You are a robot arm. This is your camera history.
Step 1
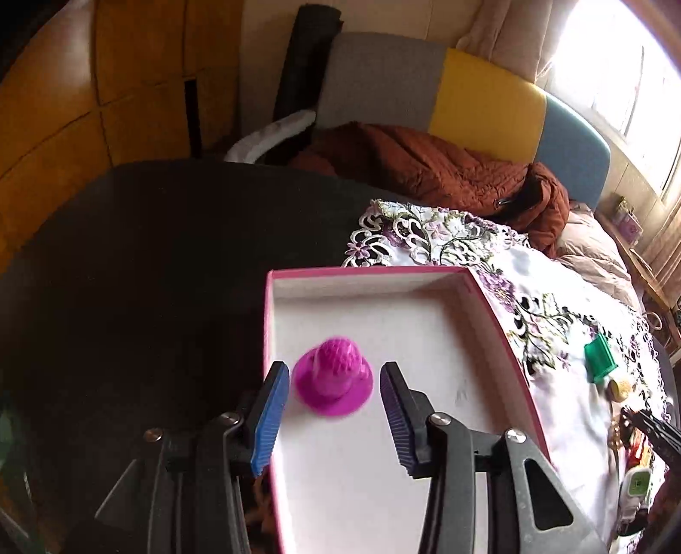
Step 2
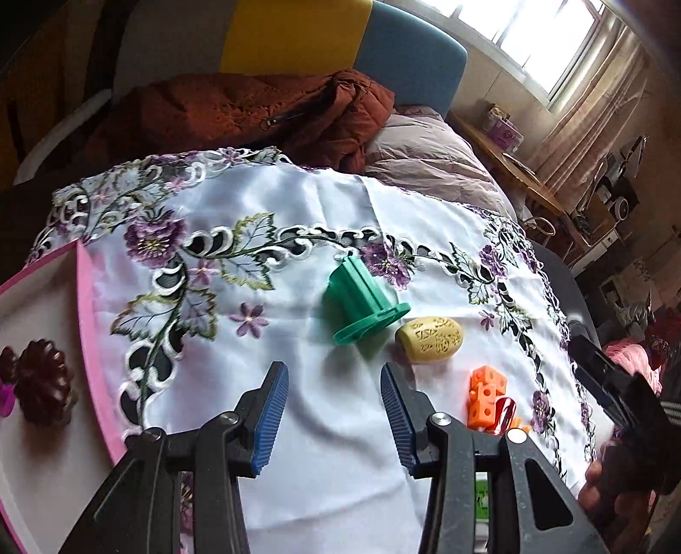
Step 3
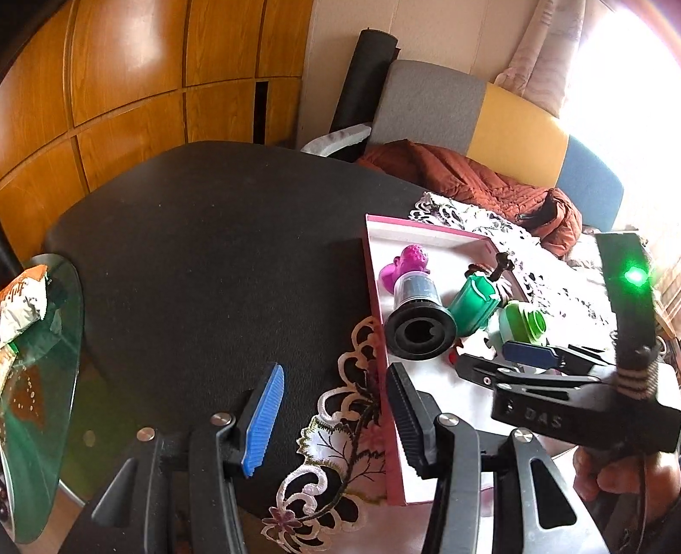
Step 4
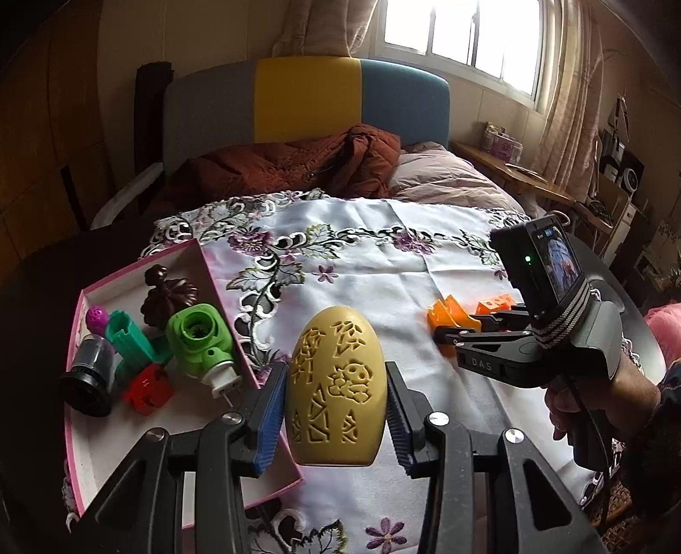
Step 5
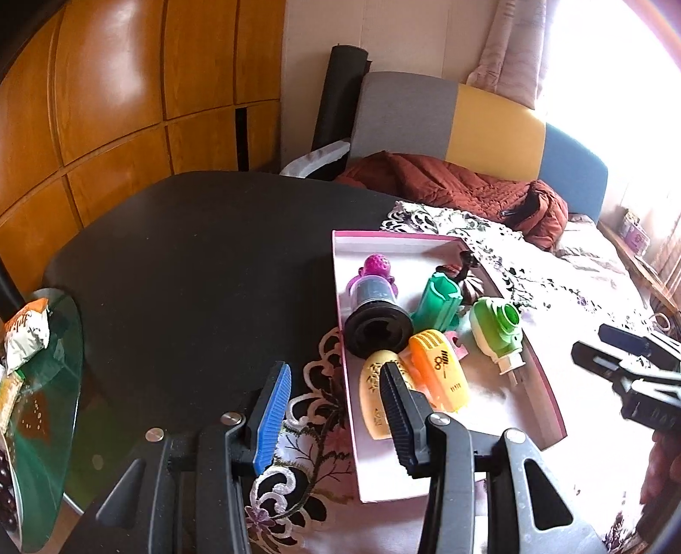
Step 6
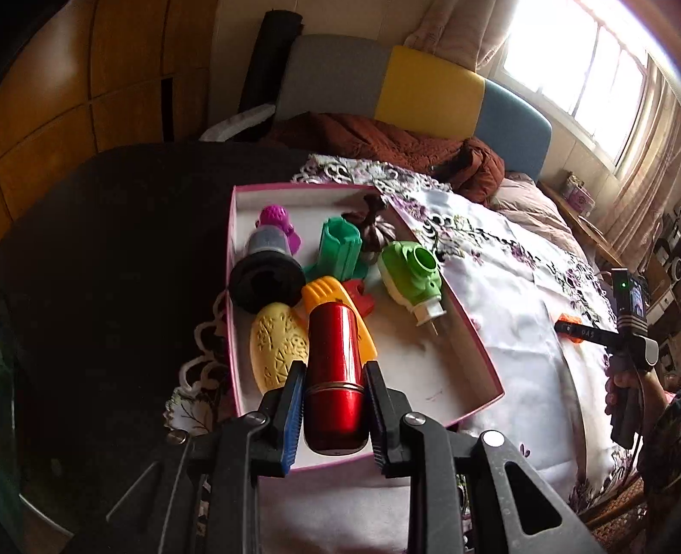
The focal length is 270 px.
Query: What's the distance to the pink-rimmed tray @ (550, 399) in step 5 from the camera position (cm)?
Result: about 16.4cm
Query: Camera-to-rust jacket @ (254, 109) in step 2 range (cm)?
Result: about 44.4cm
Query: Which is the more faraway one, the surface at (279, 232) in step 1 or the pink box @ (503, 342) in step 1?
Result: the surface at (279, 232) in step 1
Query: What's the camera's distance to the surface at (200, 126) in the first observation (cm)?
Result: about 83.9cm
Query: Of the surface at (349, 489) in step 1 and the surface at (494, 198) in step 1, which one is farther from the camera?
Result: the surface at (494, 198) in step 1
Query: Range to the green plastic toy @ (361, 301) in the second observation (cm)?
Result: about 20.0cm
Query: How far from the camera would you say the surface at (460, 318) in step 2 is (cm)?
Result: about 27.2cm
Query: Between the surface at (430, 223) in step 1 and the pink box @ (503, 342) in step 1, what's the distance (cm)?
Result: about 18.2cm
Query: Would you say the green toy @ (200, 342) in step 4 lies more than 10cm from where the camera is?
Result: yes
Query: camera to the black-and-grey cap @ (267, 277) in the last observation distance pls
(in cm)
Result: about 19.1cm
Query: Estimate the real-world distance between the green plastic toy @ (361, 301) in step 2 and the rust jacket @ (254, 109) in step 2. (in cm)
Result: about 47.9cm
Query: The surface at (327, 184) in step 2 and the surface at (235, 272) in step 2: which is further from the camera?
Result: the surface at (327, 184) in step 2
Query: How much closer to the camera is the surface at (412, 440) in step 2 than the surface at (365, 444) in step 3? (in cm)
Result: 9.1cm
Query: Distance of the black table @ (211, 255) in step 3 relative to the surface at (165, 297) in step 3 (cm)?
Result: about 7.3cm
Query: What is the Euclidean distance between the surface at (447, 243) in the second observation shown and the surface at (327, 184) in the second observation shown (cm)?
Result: about 17.8cm
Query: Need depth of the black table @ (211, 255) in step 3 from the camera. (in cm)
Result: about 27.6cm
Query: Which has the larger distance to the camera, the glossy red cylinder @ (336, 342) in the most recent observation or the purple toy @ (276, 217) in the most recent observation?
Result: the purple toy
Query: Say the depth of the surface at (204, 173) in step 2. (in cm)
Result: about 26.2cm
